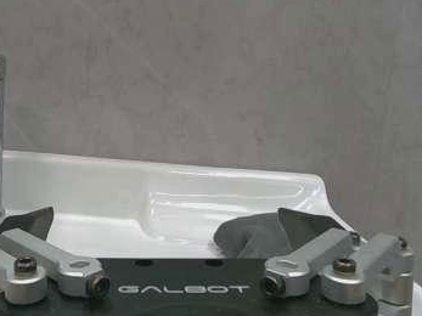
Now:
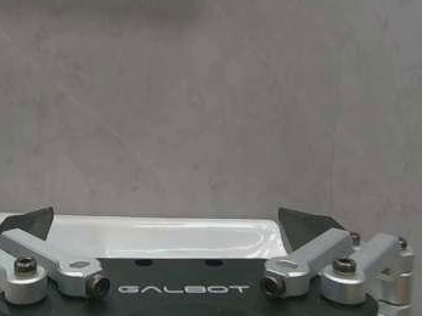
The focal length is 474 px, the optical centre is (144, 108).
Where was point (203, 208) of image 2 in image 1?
[247, 159]
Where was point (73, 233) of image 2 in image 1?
[117, 178]
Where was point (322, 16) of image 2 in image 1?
out of view
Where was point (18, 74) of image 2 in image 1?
[69, 17]
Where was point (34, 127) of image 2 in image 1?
[83, 70]
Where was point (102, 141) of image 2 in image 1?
[149, 87]
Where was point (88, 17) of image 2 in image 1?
out of view
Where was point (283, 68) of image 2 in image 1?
[339, 21]
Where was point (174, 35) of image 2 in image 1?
out of view
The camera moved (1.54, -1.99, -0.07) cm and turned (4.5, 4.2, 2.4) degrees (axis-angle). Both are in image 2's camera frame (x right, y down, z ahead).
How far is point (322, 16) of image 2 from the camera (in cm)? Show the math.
Match in image 1: out of view, so can't triangulate
Depth by eye ≈ 60.0 cm
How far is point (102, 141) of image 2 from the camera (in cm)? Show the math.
Match in image 1: (149, 87)
Lens distortion: small
With the camera's turn undone = (149, 87) rotated by (-4.5, -4.2, -2.4) degrees = (114, 125)
Shift in y = 125 - 141 = -16 px
Pixels from centre = 125 - 108 = 17 px
Depth = (focal length * move down - pixels from centre * move ahead) / shift = (474 * (-1.99) - 17 * (-0.07)) / (-16) = (-943.26 - (-1.19)) / (-16) = -942.07 / (-16) = 58.9 cm
